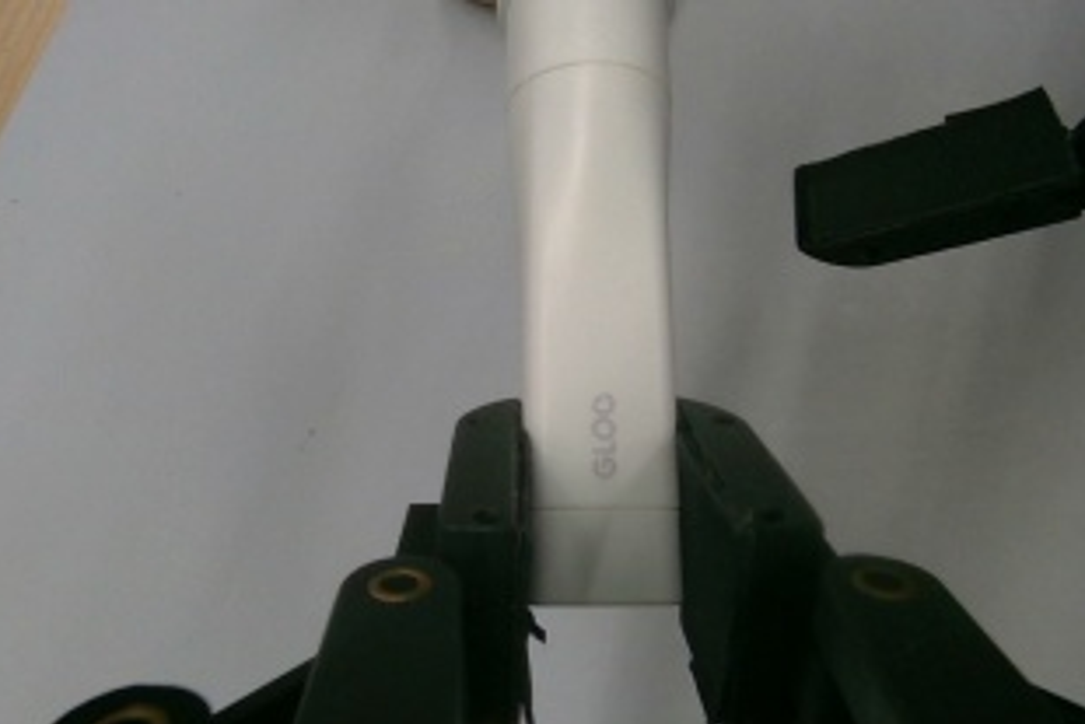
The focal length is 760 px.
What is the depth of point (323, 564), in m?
0.244
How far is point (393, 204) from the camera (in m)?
0.267
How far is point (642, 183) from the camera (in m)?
0.087
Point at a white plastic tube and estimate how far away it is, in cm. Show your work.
Location: (589, 43)
Edge pixels: (525, 303), (665, 300)
Size in pixels = sqrt((665 - 525)^2 + (303 - 300)^2) = 140 px
Real size: about 1.6 cm
Distance = focal length * real size / size in pixels = 760 * 1.6 / 140 = 8.7 cm
